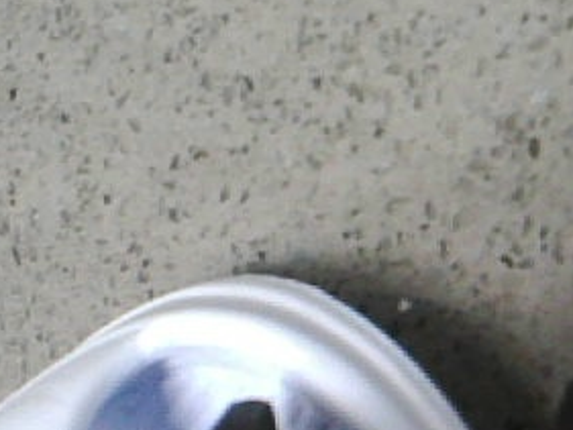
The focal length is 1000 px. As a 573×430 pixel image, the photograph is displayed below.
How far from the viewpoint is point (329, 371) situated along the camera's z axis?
0.120 m

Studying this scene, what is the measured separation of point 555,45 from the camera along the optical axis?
0.446 feet

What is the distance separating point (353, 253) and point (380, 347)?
0.118 ft

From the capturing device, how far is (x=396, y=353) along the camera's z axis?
11.8 centimetres

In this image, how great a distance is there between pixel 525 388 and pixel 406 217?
0.104 feet

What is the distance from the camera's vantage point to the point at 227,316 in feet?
0.443

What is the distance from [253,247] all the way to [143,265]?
0.026m

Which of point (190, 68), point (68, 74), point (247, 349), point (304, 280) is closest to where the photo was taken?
point (247, 349)

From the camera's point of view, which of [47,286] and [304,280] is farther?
[47,286]

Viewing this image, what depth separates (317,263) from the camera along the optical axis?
158 mm

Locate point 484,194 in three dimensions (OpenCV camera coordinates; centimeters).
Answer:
(2.8, -0.3, 14.0)

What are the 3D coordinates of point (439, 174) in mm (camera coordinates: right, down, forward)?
(22, -6, 145)

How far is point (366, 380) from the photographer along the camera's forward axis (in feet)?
0.379

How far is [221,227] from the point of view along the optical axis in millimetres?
173

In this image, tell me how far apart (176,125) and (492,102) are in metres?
0.066

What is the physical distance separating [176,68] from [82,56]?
0.028 metres

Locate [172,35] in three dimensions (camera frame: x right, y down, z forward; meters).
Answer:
(-0.021, -0.033, 0.190)

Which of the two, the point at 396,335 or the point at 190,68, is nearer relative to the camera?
the point at 396,335

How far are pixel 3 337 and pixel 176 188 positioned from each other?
0.052 meters

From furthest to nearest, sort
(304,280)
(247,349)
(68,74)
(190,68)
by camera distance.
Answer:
(68,74)
(190,68)
(304,280)
(247,349)

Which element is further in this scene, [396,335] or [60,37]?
[60,37]

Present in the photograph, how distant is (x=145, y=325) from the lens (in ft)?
0.480

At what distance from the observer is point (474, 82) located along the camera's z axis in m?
0.144
